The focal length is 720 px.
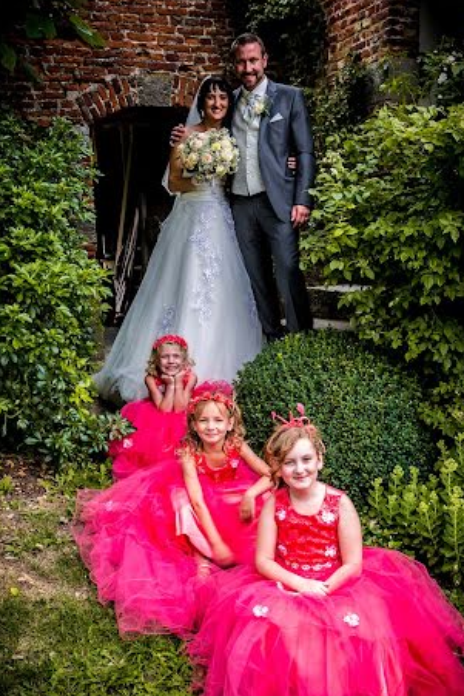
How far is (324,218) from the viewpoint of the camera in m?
4.88

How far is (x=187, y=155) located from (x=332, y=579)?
3969mm

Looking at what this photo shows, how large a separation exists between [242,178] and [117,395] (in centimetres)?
207

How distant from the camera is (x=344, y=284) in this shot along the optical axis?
634cm

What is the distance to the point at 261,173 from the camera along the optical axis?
18.7ft

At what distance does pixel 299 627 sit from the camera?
259cm

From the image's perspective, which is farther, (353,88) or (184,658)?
(353,88)

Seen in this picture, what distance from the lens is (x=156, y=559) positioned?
3.42m

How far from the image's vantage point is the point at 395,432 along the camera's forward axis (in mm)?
4076

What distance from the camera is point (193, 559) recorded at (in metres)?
3.49

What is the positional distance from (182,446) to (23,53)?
5109 millimetres

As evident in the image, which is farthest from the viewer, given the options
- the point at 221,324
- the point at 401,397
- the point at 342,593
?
the point at 221,324

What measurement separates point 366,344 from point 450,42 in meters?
2.70

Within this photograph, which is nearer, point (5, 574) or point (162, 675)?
point (162, 675)

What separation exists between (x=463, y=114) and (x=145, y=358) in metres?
3.08

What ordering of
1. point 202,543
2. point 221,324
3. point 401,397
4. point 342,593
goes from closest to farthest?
point 342,593
point 202,543
point 401,397
point 221,324

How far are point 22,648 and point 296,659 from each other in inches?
47.9

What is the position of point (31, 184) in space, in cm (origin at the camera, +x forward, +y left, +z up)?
(474, 131, 107)

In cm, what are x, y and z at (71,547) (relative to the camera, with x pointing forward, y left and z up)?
(386, 87, -108)

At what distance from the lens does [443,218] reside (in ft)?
13.9

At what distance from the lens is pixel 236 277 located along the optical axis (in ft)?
19.9

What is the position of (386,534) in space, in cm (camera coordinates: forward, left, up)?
(366, -79, -95)

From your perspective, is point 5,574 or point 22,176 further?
point 22,176
